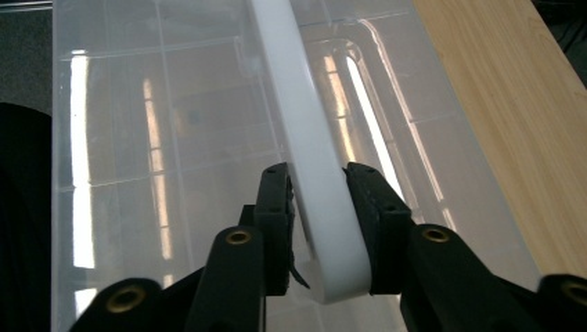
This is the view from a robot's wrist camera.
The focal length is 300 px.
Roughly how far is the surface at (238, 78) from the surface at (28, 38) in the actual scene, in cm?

Approximately 125.6 centimetres.

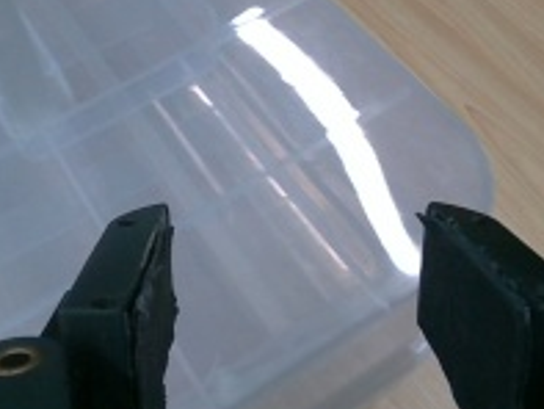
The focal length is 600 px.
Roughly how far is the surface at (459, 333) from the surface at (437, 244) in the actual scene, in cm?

Approximately 1.5 centimetres.

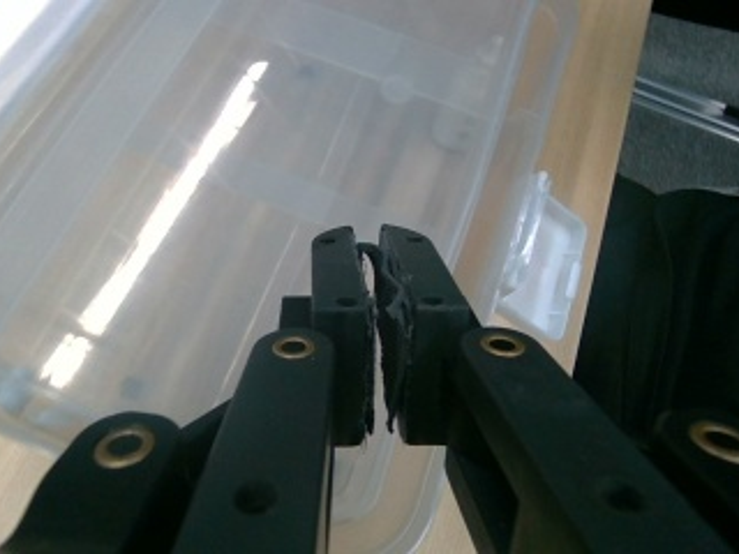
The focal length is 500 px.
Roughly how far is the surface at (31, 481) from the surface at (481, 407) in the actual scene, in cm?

Approximately 28.4 centimetres.

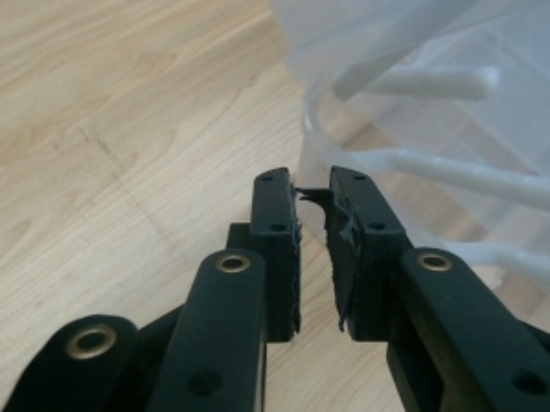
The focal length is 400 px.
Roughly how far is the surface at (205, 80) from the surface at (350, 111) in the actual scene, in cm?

Approximately 12.0 centimetres.

